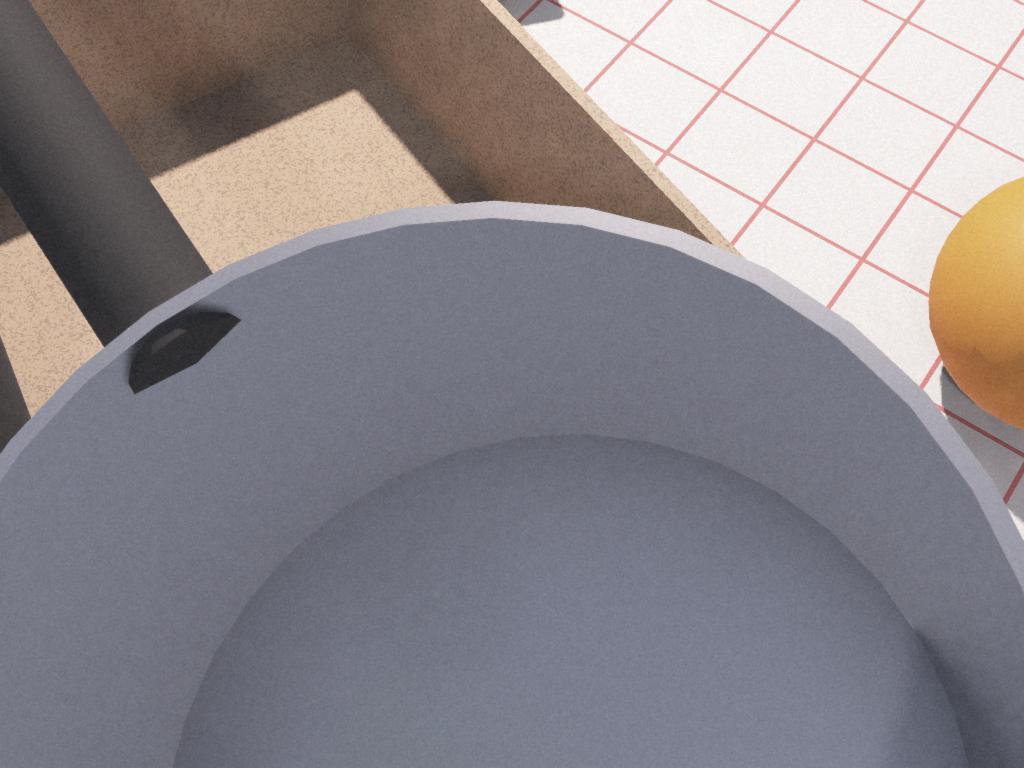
The estimated depth of point (572, 456) from the camera is 30 cm.
Of point (606, 679) and point (452, 33), the camera is closer to point (606, 679).
The photo places point (161, 127) at a depth of 47 cm.
In camera coordinates, point (436, 21) has a depth of 44 cm.
The Euclidean distance from point (436, 21) to point (572, 456) measures 19 cm.
Going straight from point (995, 449) to point (161, 127) covers 28 cm.
